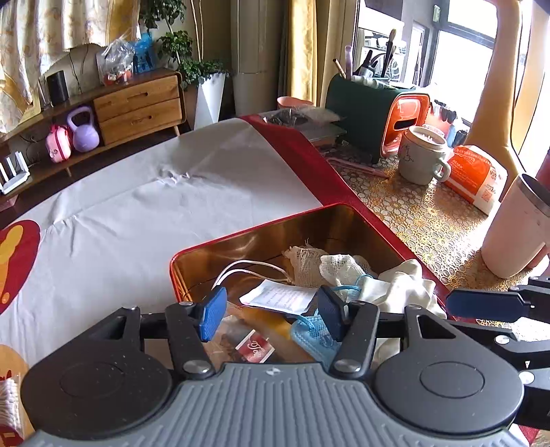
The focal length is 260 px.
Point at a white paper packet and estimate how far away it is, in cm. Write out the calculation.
Position in the image: (280, 296)
Edge pixels: (249, 291), (310, 302)
Span in the image = sqrt((310 - 249)^2 + (302 - 291)^2) = 62 px
Physical span ≈ 4.9 cm
Distance from the camera = focal length * physical span / span in the image = 260 * 4.9 / 62 = 20.5 cm
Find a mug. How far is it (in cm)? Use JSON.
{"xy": [421, 160], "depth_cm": 36.8}
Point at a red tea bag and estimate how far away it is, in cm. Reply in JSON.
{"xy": [256, 346], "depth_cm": 15.3}
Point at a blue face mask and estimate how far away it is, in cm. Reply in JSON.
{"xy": [309, 335], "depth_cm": 15.7}
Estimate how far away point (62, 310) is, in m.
0.212
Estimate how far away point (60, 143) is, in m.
1.027
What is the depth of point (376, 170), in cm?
42.1
